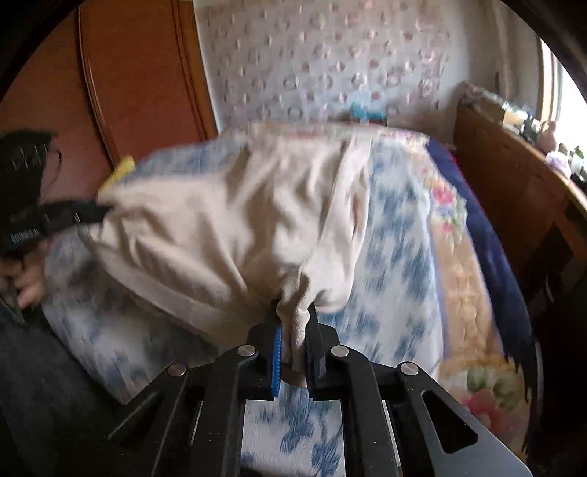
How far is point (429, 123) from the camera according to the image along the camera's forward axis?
5.416ft

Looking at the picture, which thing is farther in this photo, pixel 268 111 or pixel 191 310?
pixel 268 111

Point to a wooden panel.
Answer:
[139,73]

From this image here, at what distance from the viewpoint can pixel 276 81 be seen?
1768 mm

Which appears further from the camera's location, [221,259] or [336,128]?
[336,128]

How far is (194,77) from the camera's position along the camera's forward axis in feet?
3.52

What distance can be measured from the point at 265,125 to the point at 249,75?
2.772 ft

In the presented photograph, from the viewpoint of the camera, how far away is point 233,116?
7.003ft

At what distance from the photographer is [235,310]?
0.448ft

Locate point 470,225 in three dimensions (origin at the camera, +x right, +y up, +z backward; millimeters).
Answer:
(595, 82, -589)

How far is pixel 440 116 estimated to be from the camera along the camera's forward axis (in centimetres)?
155.7

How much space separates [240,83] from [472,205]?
2.27 meters

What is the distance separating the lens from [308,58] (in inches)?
60.22

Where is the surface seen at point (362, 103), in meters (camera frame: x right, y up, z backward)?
(0.664, 1.374, -1.757)

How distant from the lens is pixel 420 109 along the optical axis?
1.58 metres

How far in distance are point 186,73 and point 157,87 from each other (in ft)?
0.91

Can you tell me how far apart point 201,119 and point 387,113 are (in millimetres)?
1632
